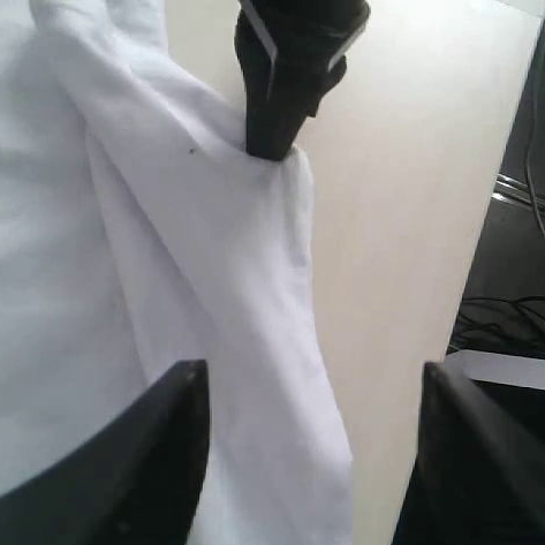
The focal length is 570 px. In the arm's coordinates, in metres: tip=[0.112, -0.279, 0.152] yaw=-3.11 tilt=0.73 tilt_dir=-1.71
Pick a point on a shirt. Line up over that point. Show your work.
Shirt: at (212, 301)
Spot straight below the gripper: (264, 435)
Offset right in the image ≈ -0.028 m
Offset up in the image ≈ 0.064 m
Image right, in the arm's axes = (cos(yaw), sin(yaw)) = (cos(-3.11), sin(-3.11)) = (-1.000, -0.032)
Image up, in the arm's axes = (-sin(yaw), cos(yaw)) = (0.032, -1.000)
Move = offset right * image right + offset up * image up = -0.028 * (-1.000, -0.032) + 0.064 * (0.032, -1.000) = (0.030, -0.063) m
Goal = tip + move = (0.112, -0.279) + (0.030, -0.063) = (0.142, -0.342) m
Length of the move = sqrt(0.030^2 + (-0.063)^2) = 0.070 m
Lined up already (within 0.02 m)? 0.070 >= 0.02, so no
